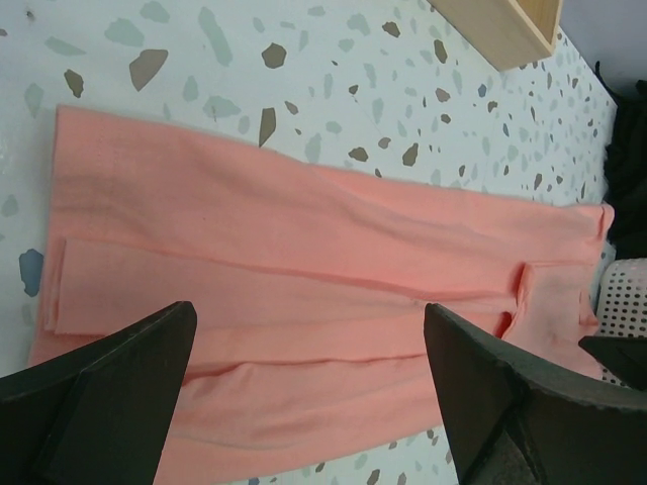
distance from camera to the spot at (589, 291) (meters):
0.587
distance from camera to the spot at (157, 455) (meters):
0.115
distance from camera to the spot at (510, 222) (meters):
0.431
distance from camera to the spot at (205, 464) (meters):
0.236
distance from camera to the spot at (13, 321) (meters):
0.178
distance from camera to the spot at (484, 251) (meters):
0.408
